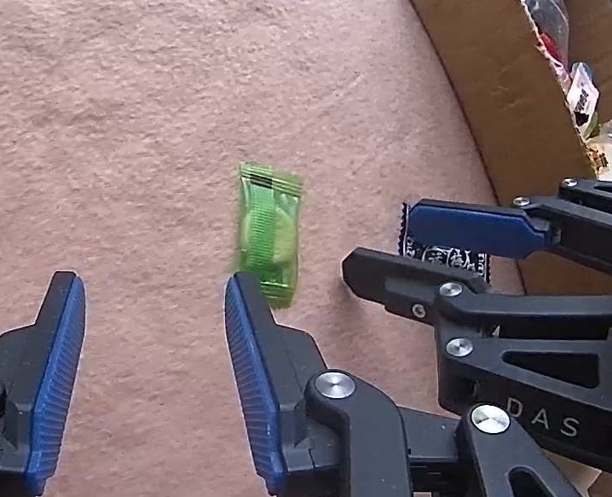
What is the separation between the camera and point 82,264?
0.143 m

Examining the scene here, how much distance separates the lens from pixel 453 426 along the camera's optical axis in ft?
0.270

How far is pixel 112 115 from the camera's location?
15.4 centimetres

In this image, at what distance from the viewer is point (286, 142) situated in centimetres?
19.2

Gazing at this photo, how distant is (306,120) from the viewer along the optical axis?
0.199m

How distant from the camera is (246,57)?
0.188m

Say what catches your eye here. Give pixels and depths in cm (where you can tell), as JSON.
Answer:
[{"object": "dark wrapper", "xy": [447, 255]}, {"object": "green packet", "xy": [268, 238], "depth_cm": 17.5}]

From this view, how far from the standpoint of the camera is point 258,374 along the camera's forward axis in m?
0.087

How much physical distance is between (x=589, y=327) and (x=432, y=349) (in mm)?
102

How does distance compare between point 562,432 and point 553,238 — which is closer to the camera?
point 562,432

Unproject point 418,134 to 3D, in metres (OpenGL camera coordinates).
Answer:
(0.054, 0.050, -0.235)

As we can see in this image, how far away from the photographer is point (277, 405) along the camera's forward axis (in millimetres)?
80

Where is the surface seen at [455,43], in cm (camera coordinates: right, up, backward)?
(8.0, 9.6, -24.2)

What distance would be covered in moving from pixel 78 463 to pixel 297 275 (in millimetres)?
96

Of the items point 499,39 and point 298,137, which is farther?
point 499,39

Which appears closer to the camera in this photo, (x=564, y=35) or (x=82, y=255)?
(x=82, y=255)

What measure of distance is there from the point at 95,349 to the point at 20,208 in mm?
47

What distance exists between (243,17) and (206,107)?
0.046 meters
